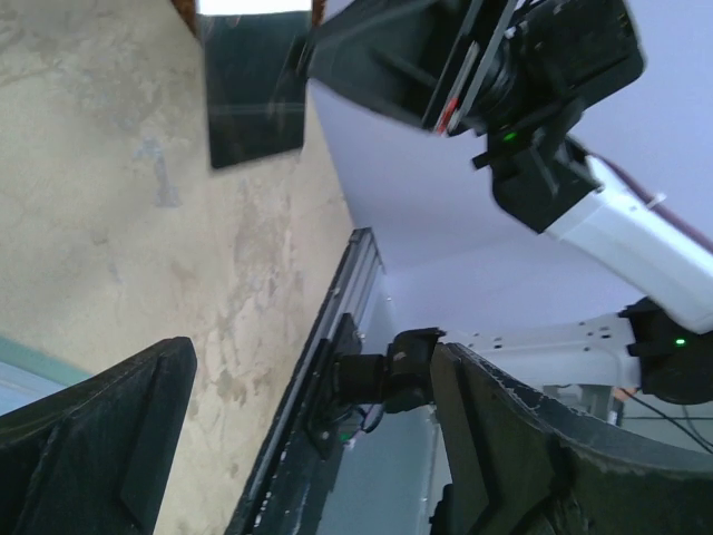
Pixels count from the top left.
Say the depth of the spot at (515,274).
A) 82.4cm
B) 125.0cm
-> A
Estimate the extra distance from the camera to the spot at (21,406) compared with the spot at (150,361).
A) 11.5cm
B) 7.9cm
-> A
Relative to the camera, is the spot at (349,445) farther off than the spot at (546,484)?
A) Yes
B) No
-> A
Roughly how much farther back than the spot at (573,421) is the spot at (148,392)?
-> 2.2cm.
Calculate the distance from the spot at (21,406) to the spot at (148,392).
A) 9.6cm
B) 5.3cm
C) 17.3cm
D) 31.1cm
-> C
